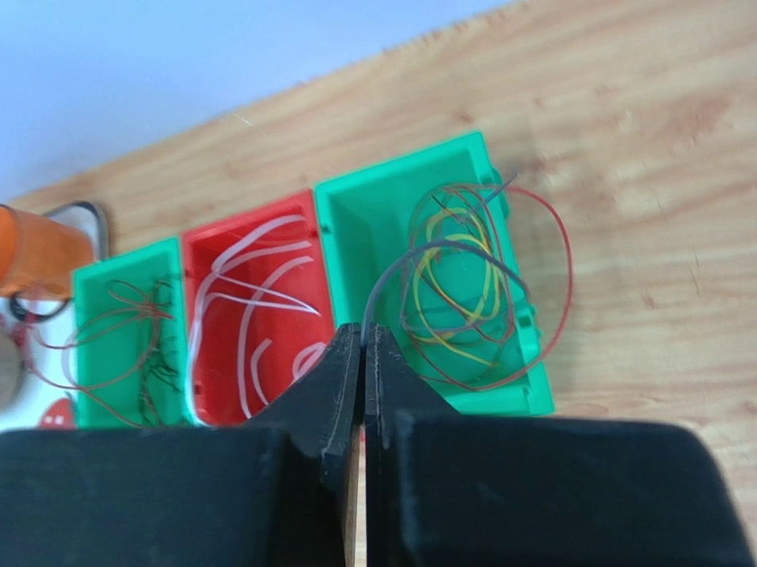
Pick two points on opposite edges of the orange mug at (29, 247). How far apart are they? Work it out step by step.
Real size ≈ 7.7 cm
Edge pixels: (17, 292), (39, 215)
Size in pixels = √((39 − 17)² + (292 − 215)²) = 80 px
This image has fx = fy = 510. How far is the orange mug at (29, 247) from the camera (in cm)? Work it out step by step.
Distance from the camera = focal length × real size / size in pixels = 510 × 7.7 / 80 = 49.1 cm
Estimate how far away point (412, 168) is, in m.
0.336
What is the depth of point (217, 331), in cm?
40.2
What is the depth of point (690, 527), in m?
0.030
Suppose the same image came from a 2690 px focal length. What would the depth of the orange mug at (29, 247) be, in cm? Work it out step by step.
Distance from the camera = focal length × real size / size in pixels = 2690 × 7.7 / 80 = 258.9 cm
